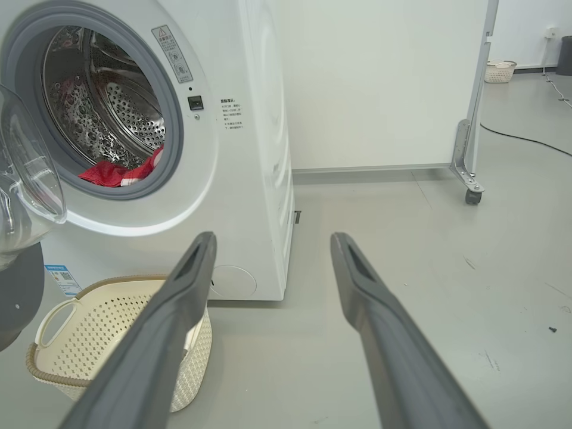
Find which of pixel (101, 333) and pixel (218, 155) lies farther from the camera. Reply in plain English.
Farther: pixel (101, 333)
Compute the depth of pixel (441, 81) in camera coordinates. A rough figure will do. Reply in plain English.
The camera is 885mm from pixel (441, 81).
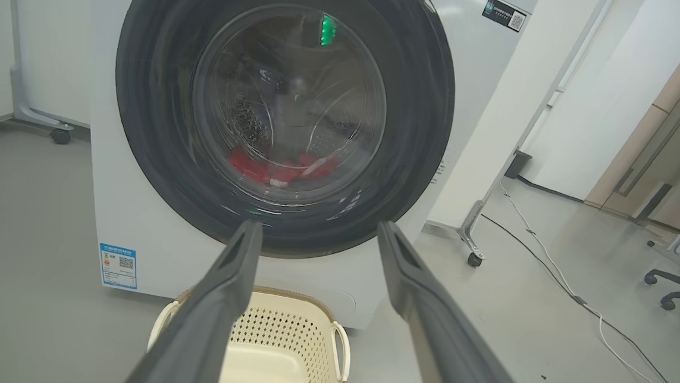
Find which of pixel (121, 53) and pixel (639, 93) lies farther from the camera. Reply in plain English.
Farther: pixel (639, 93)
Compute the depth of pixel (241, 88) in camera coordinates. A rough figure will do. Reply in plain English.
The camera is 449mm from pixel (241, 88).
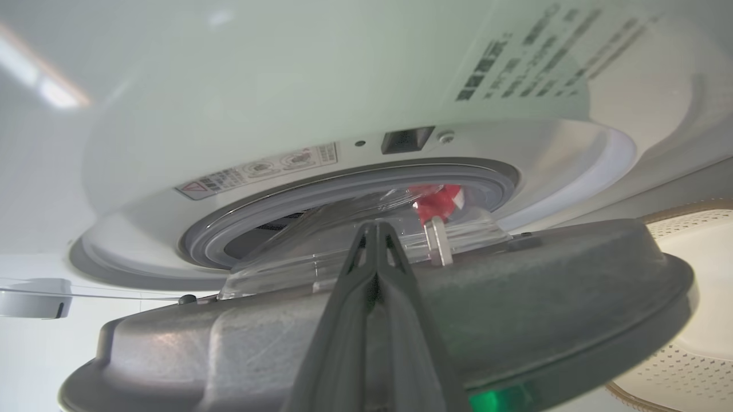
Compute the depth of pixel (630, 383) in camera coordinates. A rough figure will do. Reply in plain English.
The camera is 401mm from pixel (630, 383).
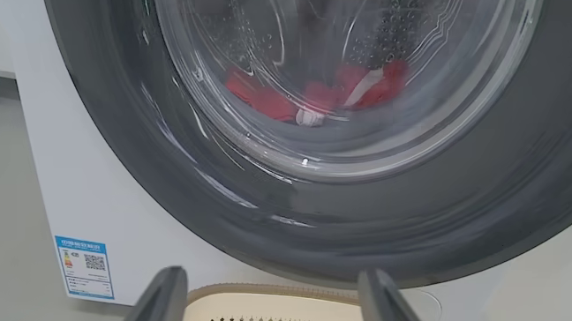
Compute the depth of pixel (256, 12) in camera coordinates. A rough figure will do. Reply in plain English.
The camera is 436mm from pixel (256, 12).
